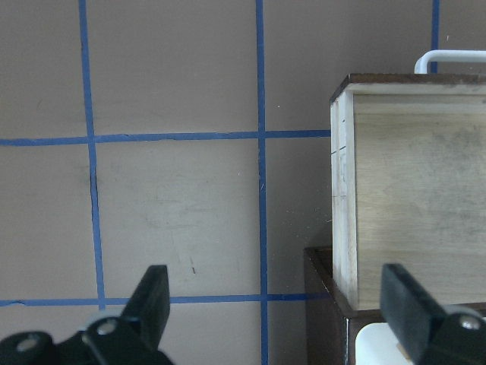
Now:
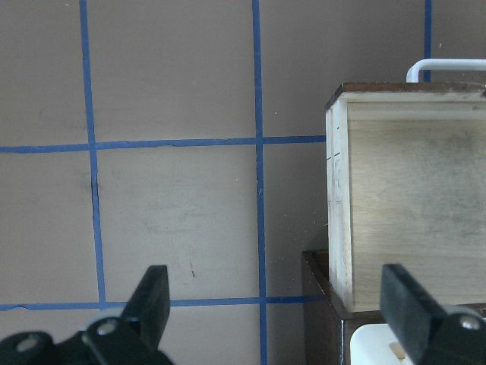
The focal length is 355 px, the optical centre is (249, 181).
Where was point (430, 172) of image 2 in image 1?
[438, 168]
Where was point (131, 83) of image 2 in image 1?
[131, 75]
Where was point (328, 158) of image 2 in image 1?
[333, 152]
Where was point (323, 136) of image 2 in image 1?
[325, 130]
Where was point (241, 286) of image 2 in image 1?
[242, 283]
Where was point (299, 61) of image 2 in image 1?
[303, 53]
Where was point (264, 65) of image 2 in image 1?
[267, 57]
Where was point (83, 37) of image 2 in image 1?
[81, 28]
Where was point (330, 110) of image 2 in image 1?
[336, 103]
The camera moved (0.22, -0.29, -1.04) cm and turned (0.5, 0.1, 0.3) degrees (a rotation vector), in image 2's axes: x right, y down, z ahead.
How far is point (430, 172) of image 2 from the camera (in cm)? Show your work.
Same point in image 1: (438, 168)
Lens distortion: small
Without the rotation = (438, 168) rotated by (-0.5, -0.1, -0.3) degrees = (437, 170)
Disparity in x = 437 - 430 = 7 px, too small to triangulate
Depth ≈ 40.4 cm
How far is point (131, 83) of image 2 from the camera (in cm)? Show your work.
Same point in image 1: (131, 75)
Lens distortion: small
Without the rotation = (131, 75) rotated by (-0.5, -0.1, -0.3) degrees = (130, 79)
Disparity in y = 79 - 83 = -4 px, too small to triangulate
Depth ≈ 50.1 cm
